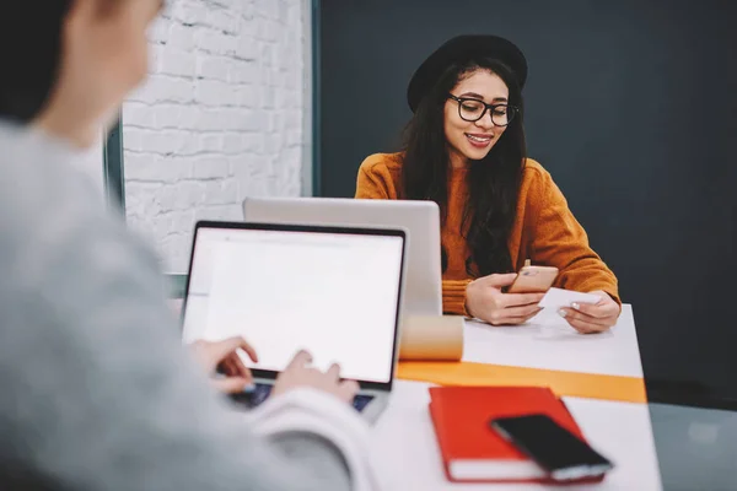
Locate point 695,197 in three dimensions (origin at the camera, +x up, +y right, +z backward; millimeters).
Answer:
(172, 1160, -2373)

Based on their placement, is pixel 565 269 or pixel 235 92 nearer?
pixel 565 269

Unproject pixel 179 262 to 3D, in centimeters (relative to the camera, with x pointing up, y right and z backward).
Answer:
(-5, -54, -192)

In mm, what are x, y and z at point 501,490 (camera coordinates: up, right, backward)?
(-249, 135, -680)

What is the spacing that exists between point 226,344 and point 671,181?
6.62ft

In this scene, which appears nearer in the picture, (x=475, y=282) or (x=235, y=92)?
(x=475, y=282)

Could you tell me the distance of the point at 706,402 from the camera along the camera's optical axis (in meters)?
2.37

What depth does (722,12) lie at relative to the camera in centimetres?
225

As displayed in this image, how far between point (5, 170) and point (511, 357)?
920mm

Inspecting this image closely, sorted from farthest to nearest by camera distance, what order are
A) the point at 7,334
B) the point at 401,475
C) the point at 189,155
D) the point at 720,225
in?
the point at 720,225 → the point at 189,155 → the point at 401,475 → the point at 7,334

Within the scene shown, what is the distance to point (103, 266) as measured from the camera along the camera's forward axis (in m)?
0.33

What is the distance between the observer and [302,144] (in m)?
2.69

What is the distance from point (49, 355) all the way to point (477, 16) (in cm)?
241

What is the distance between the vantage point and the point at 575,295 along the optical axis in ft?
5.03

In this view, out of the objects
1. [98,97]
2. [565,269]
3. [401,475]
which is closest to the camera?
[98,97]

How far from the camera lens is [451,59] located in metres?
1.81

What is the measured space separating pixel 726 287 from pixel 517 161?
108cm

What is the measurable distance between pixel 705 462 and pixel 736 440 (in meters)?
0.22

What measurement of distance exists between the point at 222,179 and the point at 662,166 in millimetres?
1533

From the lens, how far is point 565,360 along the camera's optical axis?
1.10 meters

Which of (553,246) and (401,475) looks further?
(553,246)

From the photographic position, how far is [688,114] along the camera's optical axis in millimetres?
2338

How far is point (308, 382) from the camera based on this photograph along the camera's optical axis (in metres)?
0.73
